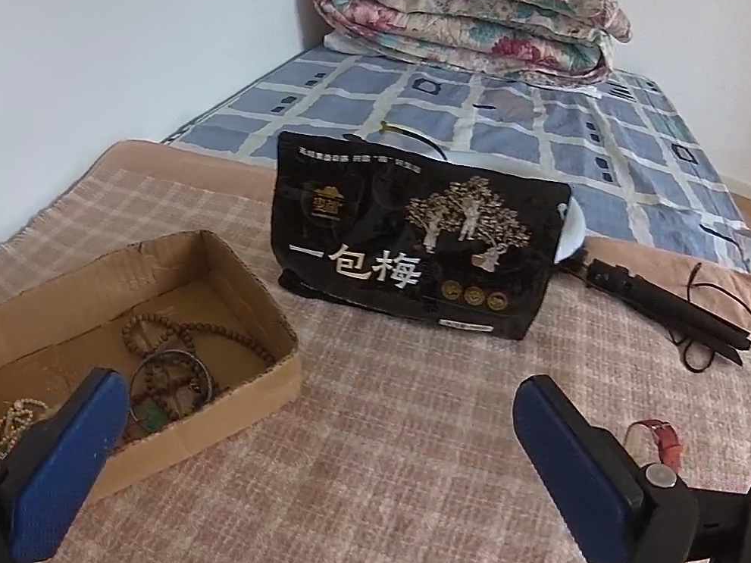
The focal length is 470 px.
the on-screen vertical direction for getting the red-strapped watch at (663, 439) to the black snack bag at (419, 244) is up
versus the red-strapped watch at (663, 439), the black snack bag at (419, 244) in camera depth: farther
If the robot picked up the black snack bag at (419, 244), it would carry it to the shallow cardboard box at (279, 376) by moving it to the left in the frame.
